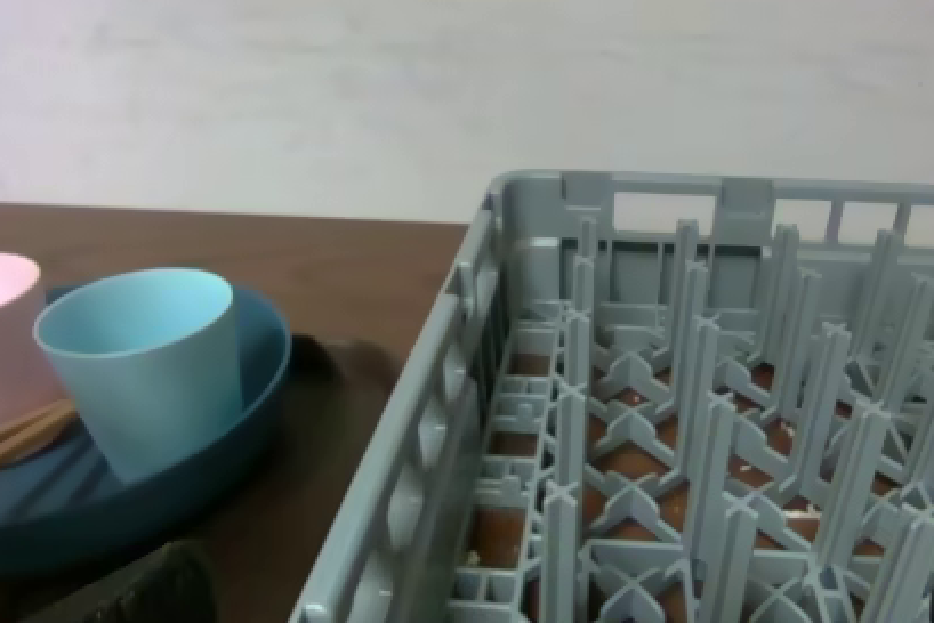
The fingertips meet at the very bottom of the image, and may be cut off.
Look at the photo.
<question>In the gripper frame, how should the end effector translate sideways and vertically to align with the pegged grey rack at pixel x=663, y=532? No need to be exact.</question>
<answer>right by 2 in, down by 5 in</answer>
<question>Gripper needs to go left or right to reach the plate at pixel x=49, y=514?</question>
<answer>left</answer>
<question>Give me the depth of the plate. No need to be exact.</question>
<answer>11 in</answer>
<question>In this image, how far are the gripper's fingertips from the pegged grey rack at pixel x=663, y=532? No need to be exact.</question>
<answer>9 in</answer>
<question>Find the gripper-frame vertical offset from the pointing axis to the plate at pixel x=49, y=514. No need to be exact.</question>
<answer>down by 4 in</answer>
